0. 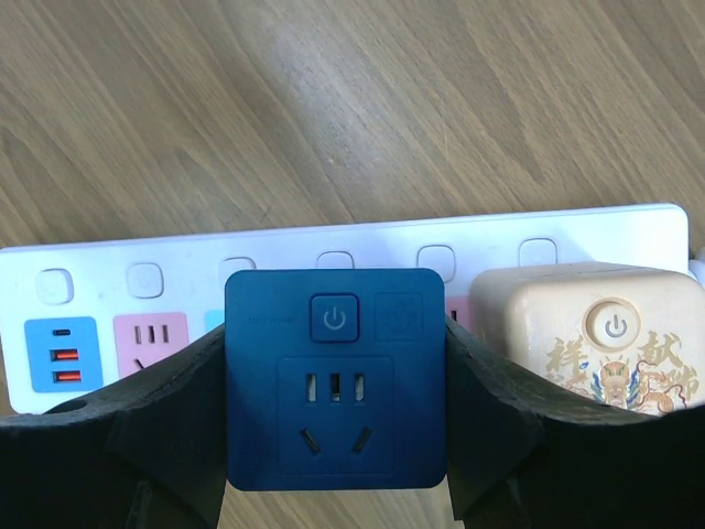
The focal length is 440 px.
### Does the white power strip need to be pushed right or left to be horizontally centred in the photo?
right

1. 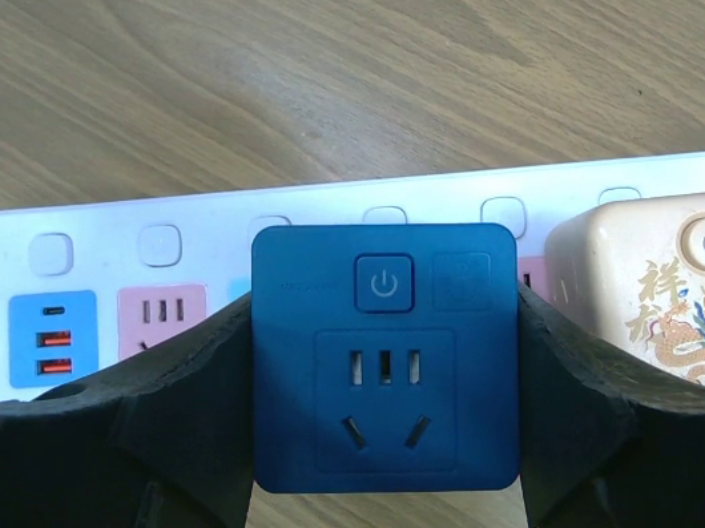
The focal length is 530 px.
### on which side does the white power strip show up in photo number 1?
left

